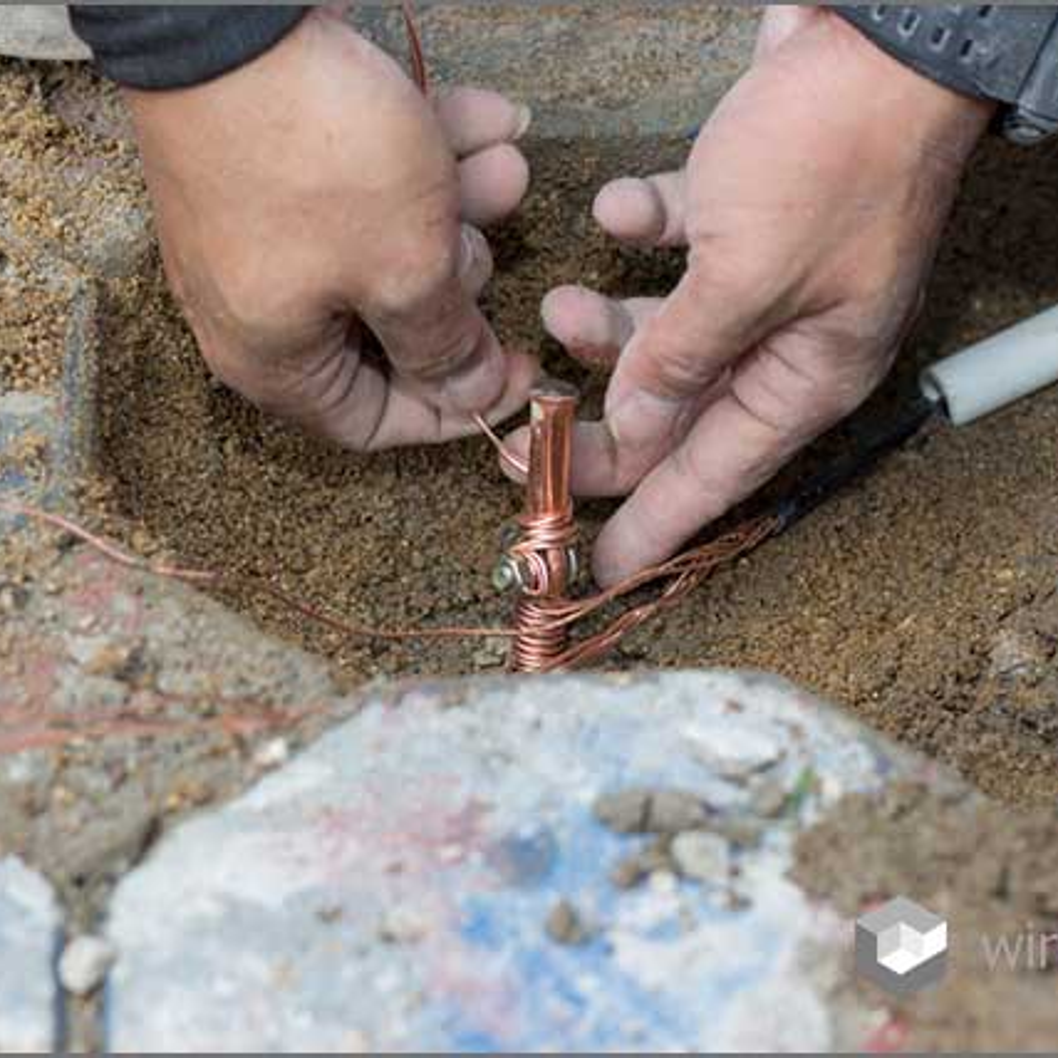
Operator: Which is nearest the camera out of the small pebble at 732,749 and the black wire at 853,462?
Robot: The small pebble
Operator: What's the black wire at 853,462's width?
Robot: Approx. 1.1 cm
Operator: Okay, and how long is the small pebble at 732,749?
Robot: Approx. 3.1 cm
